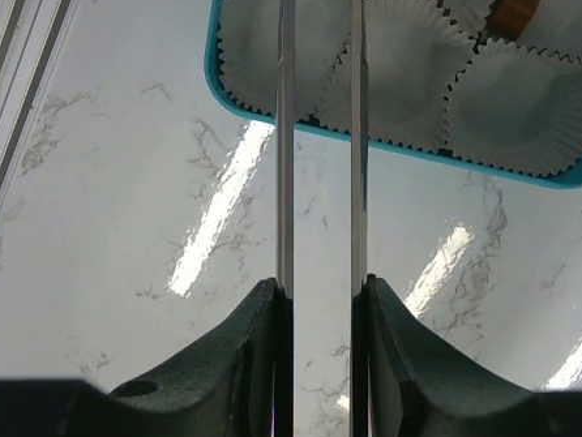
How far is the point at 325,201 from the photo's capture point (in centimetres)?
28.9

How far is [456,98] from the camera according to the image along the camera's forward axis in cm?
24.0

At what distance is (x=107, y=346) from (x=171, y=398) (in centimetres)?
28.6

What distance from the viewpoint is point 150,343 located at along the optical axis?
326mm

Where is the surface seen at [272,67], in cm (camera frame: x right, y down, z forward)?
(-0.9, -7.8, 26.5)

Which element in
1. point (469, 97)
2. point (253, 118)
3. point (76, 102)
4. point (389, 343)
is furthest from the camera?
point (76, 102)

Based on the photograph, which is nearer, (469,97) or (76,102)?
(469,97)

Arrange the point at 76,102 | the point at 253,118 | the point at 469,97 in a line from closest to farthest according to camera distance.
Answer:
the point at 253,118, the point at 469,97, the point at 76,102

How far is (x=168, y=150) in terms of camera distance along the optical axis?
0.29 meters

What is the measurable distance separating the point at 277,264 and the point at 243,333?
0.649 feet

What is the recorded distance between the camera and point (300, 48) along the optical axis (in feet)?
0.80

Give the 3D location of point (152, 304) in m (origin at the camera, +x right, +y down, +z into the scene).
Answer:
(-0.085, 0.053, 0.318)

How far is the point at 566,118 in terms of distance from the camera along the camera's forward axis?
0.809 ft

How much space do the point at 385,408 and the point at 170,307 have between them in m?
0.24

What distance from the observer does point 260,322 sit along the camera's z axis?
0.352ft

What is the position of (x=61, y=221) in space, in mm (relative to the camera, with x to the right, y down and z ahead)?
(-133, 2, 308)

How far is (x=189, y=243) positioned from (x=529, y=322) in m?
0.21

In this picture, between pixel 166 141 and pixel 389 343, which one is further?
pixel 166 141

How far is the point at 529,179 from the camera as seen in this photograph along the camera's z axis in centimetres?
21.8

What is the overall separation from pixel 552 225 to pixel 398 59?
13.2 cm

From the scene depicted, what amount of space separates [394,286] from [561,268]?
0.10 m

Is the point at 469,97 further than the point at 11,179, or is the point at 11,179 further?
the point at 11,179

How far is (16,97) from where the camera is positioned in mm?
293
